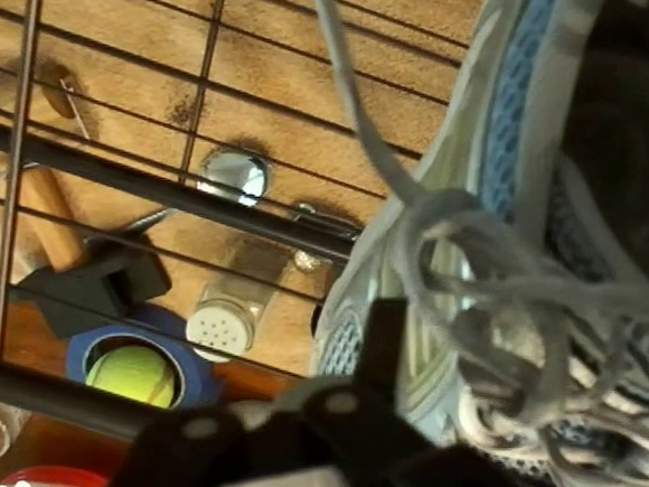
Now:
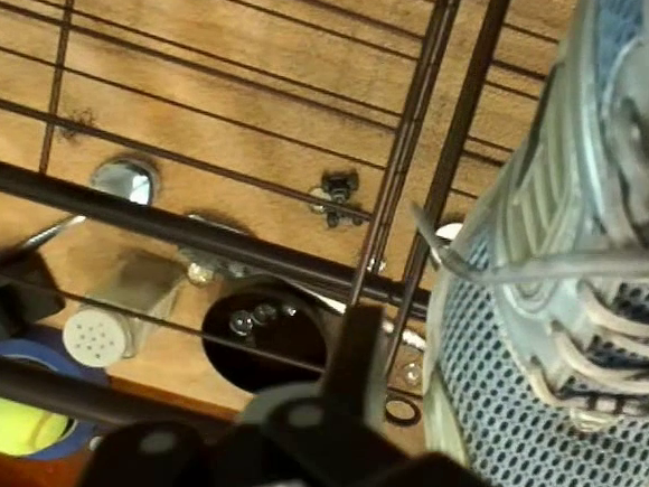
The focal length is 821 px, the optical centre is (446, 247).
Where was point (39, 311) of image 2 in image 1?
[148, 291]
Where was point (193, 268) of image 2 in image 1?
[299, 255]
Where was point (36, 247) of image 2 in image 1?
[144, 229]
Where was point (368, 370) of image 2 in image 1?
on the gripper
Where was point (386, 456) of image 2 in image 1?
on the gripper
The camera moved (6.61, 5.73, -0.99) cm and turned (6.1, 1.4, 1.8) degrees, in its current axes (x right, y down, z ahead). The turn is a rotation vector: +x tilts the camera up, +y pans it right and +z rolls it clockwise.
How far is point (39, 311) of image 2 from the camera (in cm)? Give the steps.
In image 1: (148, 291)
Lens distortion: small
With the camera's turn undone = (148, 291) rotated by (-6.1, -1.4, -1.8) degrees = (124, 390)
Parallax in x = 124 − 39 = 85 px
Pixels from centre = 124 − 446 = -322 px
Depth = (focal length × move right − pixels from centre × move ahead) ÷ parallax = (821 × 6.61 − (-322) × (-0.99)) ÷ 85 = (5426.81 − 318.78) ÷ 85 = 5108.03 ÷ 85 = 60.1 cm
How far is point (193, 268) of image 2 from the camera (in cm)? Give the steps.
In image 1: (299, 255)
Lens distortion: small
With the camera's turn undone = (299, 255) rotated by (-6.1, -1.4, -1.8) degrees = (279, 348)
Parallax in x = 279 − 193 = 86 px
Pixels from centre = 279 − 446 = -167 px
Depth = (focal length × move right − pixels from centre × move ahead) ÷ parallax = (821 × 6.61 − (-167) × (-0.99)) ÷ 86 = (5426.81 − 165.33) ÷ 86 = 5261.48 ÷ 86 = 61.2 cm
